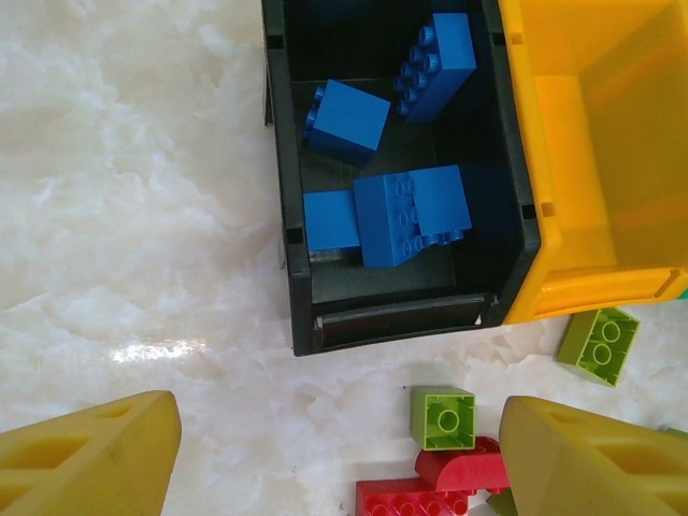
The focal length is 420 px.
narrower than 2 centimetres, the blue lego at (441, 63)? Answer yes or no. No
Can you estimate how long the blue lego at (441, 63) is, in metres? 0.064
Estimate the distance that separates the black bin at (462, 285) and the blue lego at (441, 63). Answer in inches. 5.0
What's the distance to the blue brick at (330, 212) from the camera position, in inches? 9.0
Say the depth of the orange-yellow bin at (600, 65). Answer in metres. 0.276
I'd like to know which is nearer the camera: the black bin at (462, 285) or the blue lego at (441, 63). blue lego
